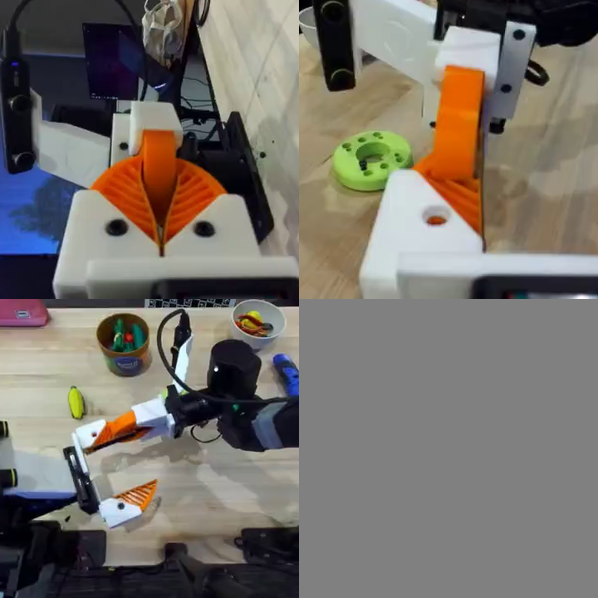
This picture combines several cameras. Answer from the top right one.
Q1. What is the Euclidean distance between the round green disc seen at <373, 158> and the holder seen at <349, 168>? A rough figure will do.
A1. 41 mm.

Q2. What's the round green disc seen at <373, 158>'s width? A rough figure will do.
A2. 87 mm.

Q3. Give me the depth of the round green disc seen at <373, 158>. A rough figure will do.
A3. 414 mm.

